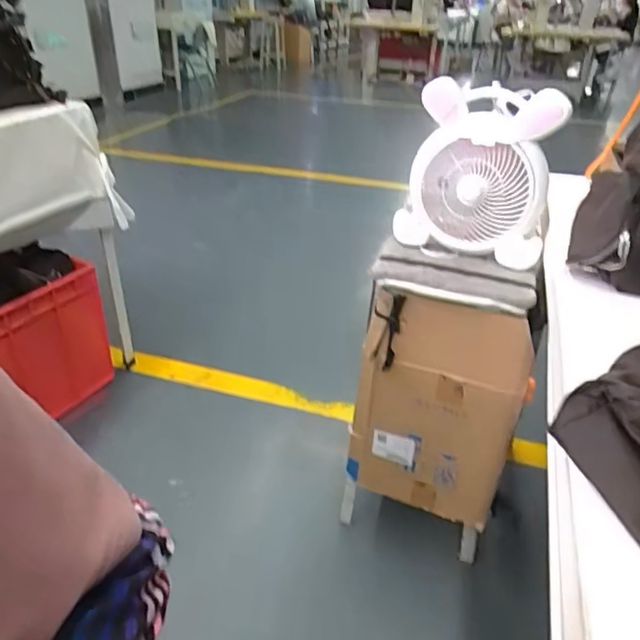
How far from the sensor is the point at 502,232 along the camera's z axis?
3.049ft

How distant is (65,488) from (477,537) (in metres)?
1.052

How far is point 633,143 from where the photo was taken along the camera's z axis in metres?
0.713

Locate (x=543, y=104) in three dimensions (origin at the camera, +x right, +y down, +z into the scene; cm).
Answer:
(34.6, -33.4, 84.3)

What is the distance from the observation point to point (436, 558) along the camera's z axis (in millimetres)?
1184

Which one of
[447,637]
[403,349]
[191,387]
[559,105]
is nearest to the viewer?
[559,105]

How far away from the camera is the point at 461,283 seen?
0.884 metres

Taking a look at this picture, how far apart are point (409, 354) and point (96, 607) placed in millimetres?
742

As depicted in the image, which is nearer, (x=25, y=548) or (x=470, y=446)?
(x=25, y=548)

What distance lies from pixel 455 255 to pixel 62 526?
32.50 inches

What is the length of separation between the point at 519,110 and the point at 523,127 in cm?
3.3

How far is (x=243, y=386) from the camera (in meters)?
1.629

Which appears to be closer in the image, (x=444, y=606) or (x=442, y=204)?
(x=442, y=204)

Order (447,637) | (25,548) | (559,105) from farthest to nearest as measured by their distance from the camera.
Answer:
(447,637) → (559,105) → (25,548)

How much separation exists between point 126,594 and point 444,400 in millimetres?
741

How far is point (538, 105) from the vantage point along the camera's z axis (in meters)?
0.853

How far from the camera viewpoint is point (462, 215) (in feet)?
3.093

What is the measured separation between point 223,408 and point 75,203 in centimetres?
68.4

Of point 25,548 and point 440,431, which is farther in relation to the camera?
point 440,431

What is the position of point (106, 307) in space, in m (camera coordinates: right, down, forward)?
(-0.595, -0.035, 1.516)

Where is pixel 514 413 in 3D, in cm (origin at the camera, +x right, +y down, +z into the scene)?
(32.8, 15.8, 91.7)

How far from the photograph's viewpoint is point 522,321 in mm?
862

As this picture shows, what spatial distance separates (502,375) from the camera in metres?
0.902
